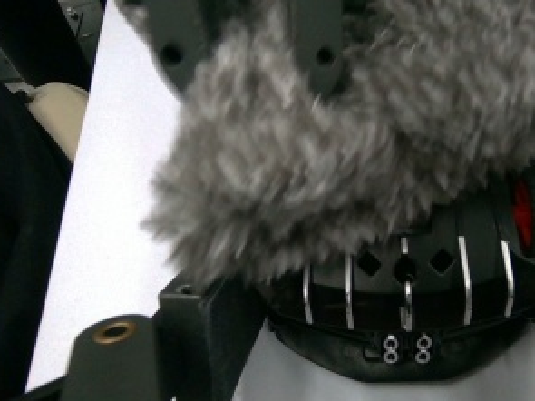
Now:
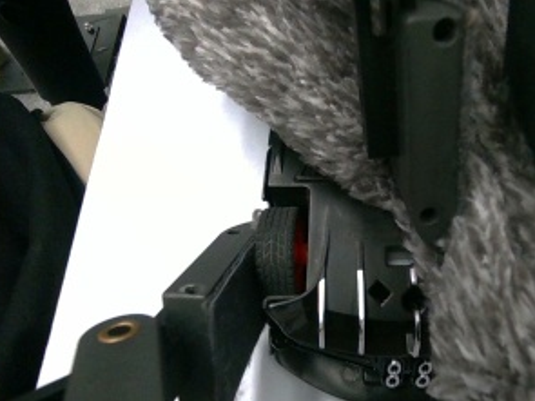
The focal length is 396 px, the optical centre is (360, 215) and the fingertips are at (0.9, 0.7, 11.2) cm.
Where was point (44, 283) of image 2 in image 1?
[34, 266]
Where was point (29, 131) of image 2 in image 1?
[14, 112]
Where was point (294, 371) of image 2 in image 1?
[293, 346]
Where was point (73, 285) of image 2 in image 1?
[63, 271]
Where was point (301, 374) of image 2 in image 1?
[299, 350]
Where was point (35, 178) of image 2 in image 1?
[22, 159]
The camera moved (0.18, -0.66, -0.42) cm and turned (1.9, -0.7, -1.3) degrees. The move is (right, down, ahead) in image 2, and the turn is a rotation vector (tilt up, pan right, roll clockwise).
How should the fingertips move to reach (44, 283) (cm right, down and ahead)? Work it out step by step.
Match in image 1: (34, 266)
Lens distortion: small, but the parallax is too slight for a reliable depth
Depth by eye ≈ 19.3 cm
Right of the camera ≈ -15.6 cm
Down from the camera ≈ 3.4 cm
From the fingertips = (right, down, depth) - fingertips = (-15.6, 3.4, 19.3) - (0.9, 0.7, 11.2) = (-16.5, 2.7, 8.1) cm
Would closing now pinch that exact spot? no
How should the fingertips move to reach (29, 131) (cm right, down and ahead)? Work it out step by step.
Match in image 1: (14, 112)
Lens distortion: small
Corrected for the turn = (14, 112) rotated by (-1.9, 0.7, 1.3) degrees = (27, 119)
Parallax in y = 119 - 131 = -12 px
Pixels from centre = 119 - 215 = -96 px
Depth = (focal length × move down - pixels from centre × move ahead) / parallax = (396 × (-0.66) - (-96) × (-0.42)) / (-12) = (-261.36 - 40.32) / (-12) = -301.68 / (-12) = 25.1 cm
Right of the camera ≈ -21.2 cm
Down from the camera ≈ -5.4 cm
From the fingertips = (right, down, depth) - fingertips = (-21.2, -5.4, 25.1) - (0.9, 0.7, 11.2) = (-22.1, -6.1, 13.9) cm
Would closing now pinch that exact spot? no
